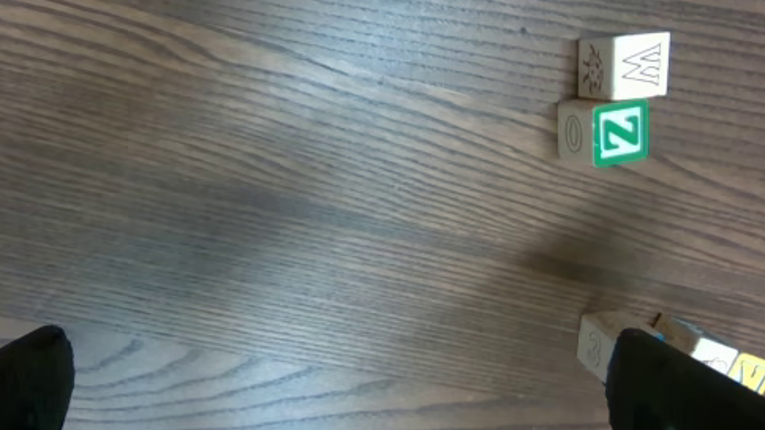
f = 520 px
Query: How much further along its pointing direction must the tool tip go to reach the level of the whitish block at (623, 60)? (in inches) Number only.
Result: 7
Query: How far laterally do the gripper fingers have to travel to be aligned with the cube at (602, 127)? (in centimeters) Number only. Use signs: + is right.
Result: 13
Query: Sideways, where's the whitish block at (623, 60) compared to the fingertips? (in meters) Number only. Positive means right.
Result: 0.14
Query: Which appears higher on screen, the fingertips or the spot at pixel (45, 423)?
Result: The fingertips
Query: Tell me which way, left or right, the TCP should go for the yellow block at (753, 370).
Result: right
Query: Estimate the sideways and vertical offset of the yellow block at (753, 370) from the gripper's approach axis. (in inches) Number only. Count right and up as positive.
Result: 10, -6
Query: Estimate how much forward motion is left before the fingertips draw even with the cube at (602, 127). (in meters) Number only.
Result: 0.16
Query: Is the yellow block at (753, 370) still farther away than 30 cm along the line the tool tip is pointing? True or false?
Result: False
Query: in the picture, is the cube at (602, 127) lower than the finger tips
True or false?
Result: False
